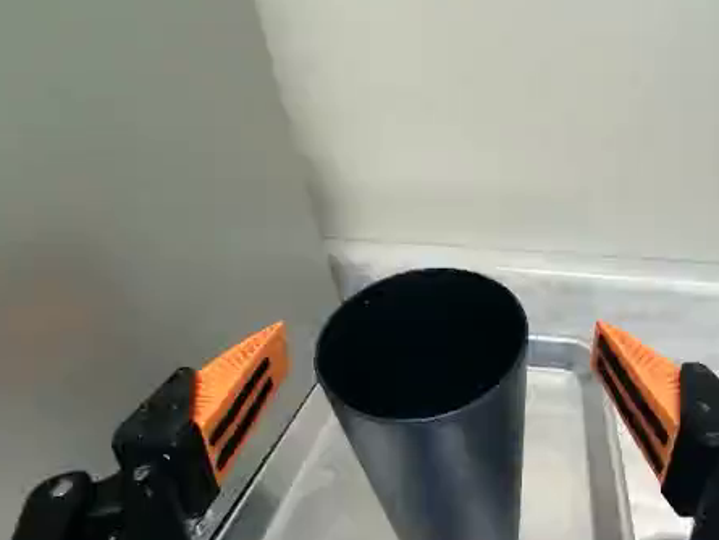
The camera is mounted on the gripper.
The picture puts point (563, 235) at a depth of 30.1 centimetres.
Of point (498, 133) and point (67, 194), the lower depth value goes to point (67, 194).
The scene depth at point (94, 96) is 18.1 centimetres.
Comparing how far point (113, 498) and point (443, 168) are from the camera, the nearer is point (113, 498).
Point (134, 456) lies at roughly 12.0 centimetres from the camera.
